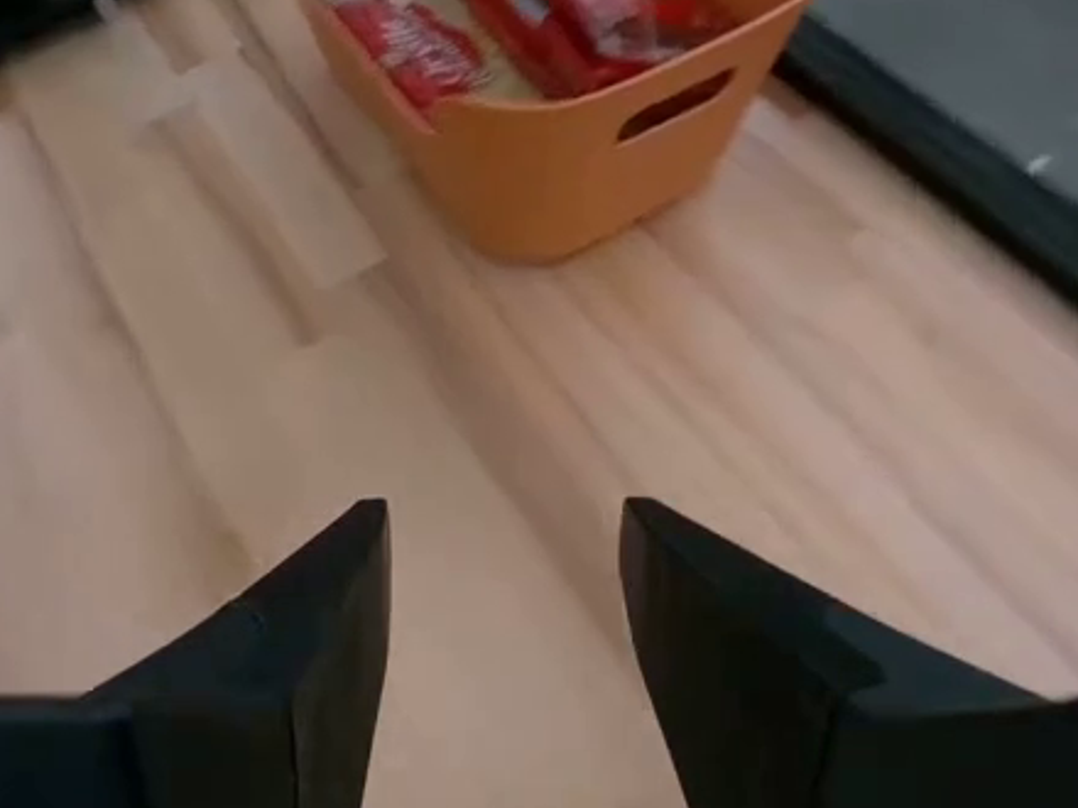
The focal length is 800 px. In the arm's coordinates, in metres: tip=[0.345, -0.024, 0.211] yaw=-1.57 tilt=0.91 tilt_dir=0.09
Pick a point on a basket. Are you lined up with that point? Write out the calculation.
Basket: at (574, 106)
Where the gripper would land if lowered vertically: (534, 742)
Error right in the image ≈ 0.028 m
Error up in the image ≈ 0.203 m
Image right, in the arm's axes = (cos(yaw), sin(yaw)) = (cos(-1.57), sin(-1.57)) = (0.001, -1.000)
Image up, in the arm's axes = (-sin(yaw), cos(yaw)) = (1.000, 0.001)
Move = error right × image right + error up × image up = 0.028 × (0.001, -1.000) + 0.203 × (1.000, 0.001) = (0.203, -0.028) m
Target = tip + move = (0.345, -0.024) + (0.203, -0.028) = (0.548, -0.052) m
Distance to move = √(0.203² + (-0.028)²) = 0.205 m
Lined up (within 0.02 m)? 0.205 ≥ 0.02, so no
